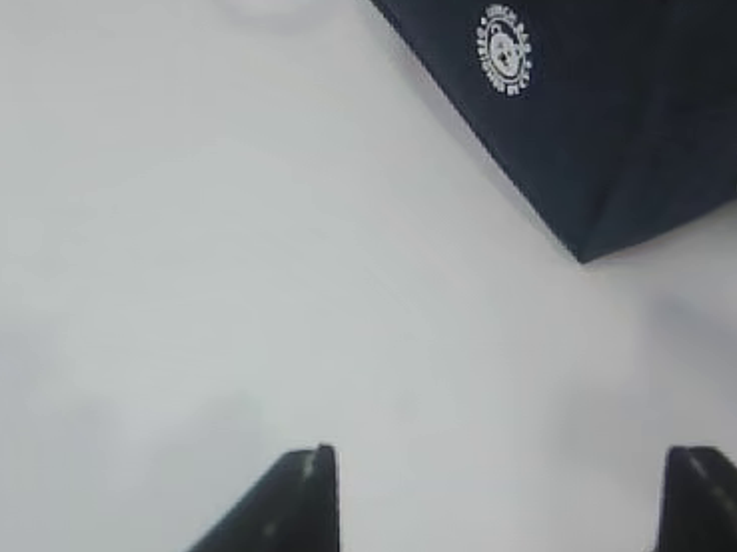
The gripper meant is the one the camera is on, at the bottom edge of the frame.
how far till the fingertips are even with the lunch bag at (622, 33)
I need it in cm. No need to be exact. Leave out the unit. 18
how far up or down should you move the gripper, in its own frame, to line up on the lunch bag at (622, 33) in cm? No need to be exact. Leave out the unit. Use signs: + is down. -4
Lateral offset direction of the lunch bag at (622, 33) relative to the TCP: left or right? right
